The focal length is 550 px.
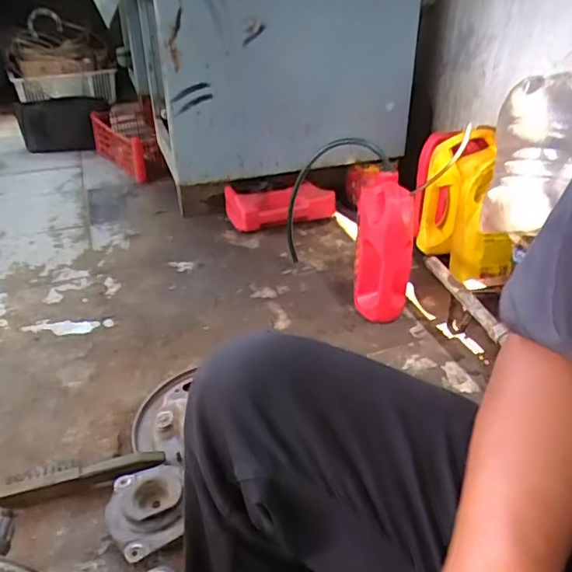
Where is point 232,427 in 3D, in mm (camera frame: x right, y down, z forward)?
(-38, 100, 391)

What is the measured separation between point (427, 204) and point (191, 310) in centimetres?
58.6

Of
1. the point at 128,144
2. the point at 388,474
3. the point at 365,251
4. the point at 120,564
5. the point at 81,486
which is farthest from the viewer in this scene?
the point at 128,144

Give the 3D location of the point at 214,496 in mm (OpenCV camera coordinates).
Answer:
(-54, 160, 422)

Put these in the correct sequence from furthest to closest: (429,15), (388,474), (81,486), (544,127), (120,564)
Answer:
(429,15) > (544,127) > (81,486) > (120,564) > (388,474)

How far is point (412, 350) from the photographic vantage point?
43.34 inches

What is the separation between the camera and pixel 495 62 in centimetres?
126.1

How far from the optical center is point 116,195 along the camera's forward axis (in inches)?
67.86

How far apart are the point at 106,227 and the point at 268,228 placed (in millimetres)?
463

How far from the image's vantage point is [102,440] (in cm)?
91.5

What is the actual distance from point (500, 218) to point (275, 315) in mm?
500

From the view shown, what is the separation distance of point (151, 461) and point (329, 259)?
29.10 inches

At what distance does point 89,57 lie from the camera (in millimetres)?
2409

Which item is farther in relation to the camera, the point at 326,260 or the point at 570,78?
the point at 326,260

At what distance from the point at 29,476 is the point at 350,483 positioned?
24.74 inches

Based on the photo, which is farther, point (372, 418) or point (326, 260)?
point (326, 260)

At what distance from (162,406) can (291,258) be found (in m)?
0.549

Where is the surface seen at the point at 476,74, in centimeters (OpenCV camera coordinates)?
(48.2, -53.8, 140.8)

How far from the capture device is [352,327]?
1.182 m

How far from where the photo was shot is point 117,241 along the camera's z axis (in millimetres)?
1501

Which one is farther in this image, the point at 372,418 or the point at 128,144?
the point at 128,144

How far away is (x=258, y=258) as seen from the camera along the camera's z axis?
142.8 centimetres

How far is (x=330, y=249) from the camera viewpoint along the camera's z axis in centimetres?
144.3
